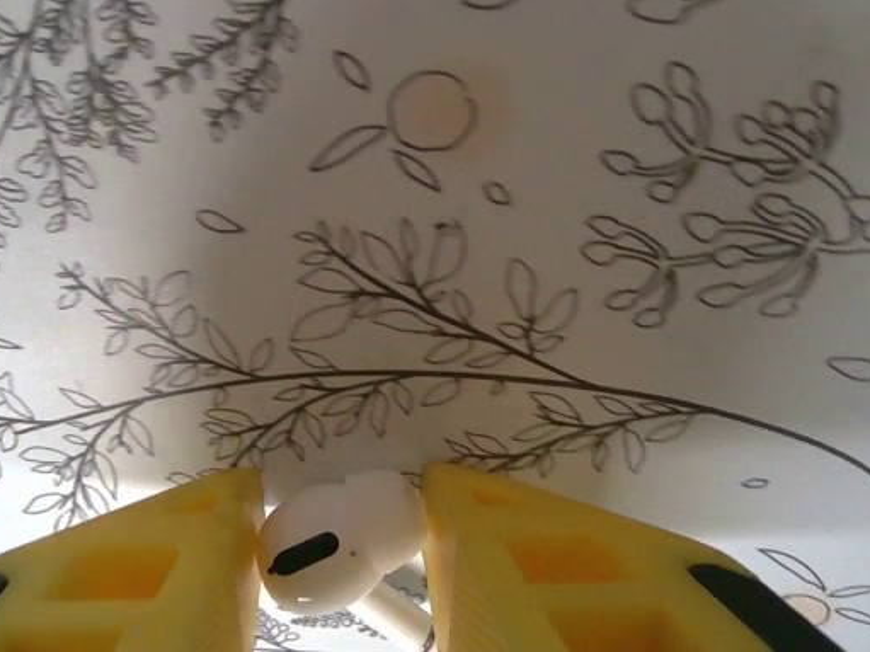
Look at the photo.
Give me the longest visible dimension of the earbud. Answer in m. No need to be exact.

0.02 m.

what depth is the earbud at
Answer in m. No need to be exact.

0.08 m.

